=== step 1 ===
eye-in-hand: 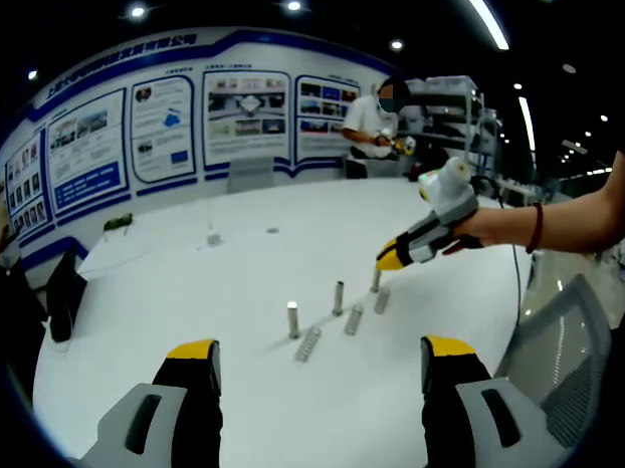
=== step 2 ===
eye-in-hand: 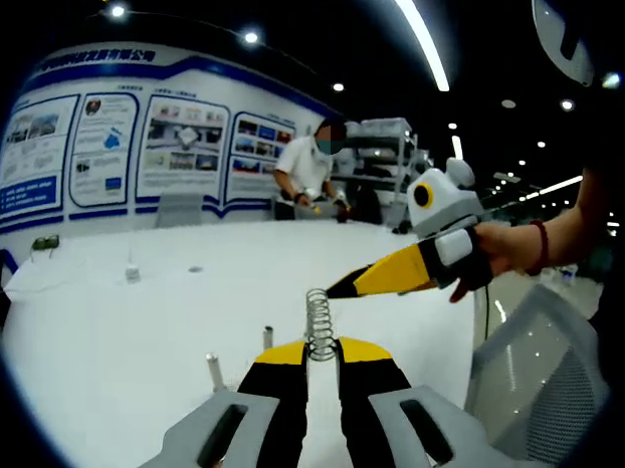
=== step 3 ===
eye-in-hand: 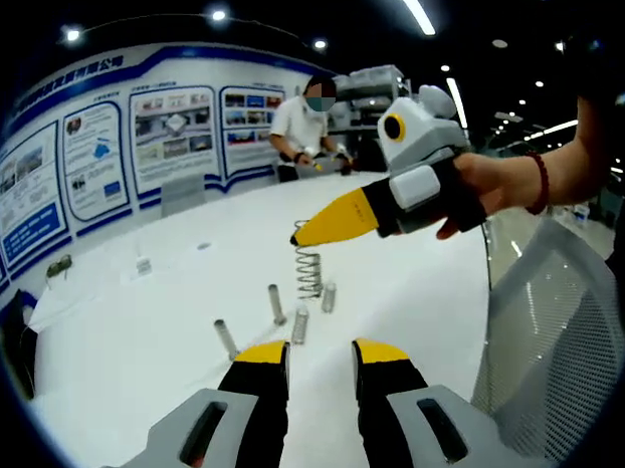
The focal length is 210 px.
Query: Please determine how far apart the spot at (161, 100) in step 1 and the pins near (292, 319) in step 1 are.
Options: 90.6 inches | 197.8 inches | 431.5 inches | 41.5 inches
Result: 90.6 inches
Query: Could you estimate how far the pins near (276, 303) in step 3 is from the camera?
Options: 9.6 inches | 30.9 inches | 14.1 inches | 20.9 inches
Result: 9.6 inches
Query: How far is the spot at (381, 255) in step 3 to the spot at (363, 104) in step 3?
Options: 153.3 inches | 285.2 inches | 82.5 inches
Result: 153.3 inches
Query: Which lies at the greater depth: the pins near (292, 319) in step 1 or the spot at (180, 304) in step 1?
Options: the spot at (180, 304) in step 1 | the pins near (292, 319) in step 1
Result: the spot at (180, 304) in step 1
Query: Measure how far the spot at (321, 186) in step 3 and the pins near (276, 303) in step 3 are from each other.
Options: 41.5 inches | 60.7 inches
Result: 41.5 inches
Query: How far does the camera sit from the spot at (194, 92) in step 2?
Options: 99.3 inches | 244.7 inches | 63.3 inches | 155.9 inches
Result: 63.3 inches
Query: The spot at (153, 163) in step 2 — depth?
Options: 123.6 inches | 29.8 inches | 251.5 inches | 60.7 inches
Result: 60.7 inches
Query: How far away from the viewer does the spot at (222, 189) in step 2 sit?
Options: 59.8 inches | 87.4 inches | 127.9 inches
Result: 87.4 inches
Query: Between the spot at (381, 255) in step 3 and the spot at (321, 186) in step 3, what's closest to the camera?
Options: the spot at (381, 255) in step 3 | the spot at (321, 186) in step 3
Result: the spot at (381, 255) in step 3
